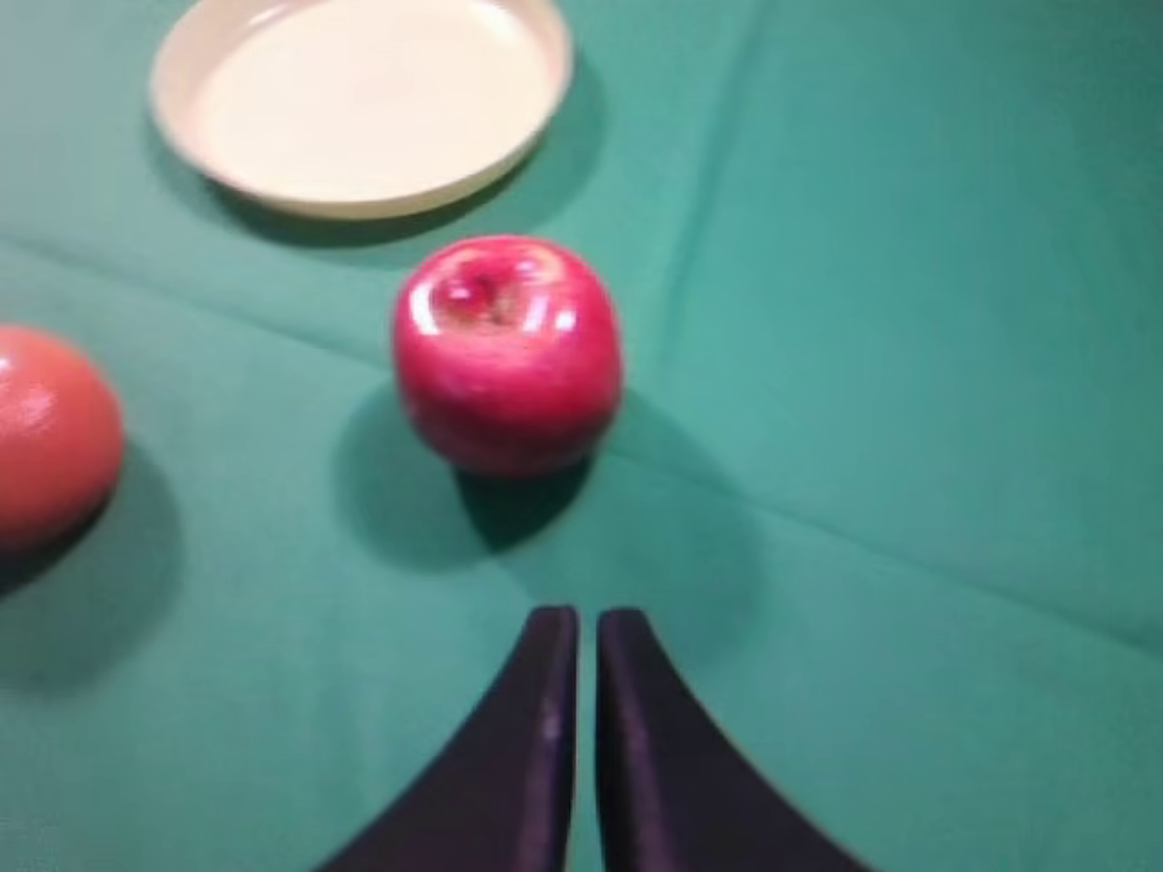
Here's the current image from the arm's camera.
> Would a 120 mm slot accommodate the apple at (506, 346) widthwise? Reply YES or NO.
YES
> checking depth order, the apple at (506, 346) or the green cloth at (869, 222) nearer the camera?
That's the apple.
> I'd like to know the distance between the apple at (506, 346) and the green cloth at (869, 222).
They're about 19.3 cm apart.
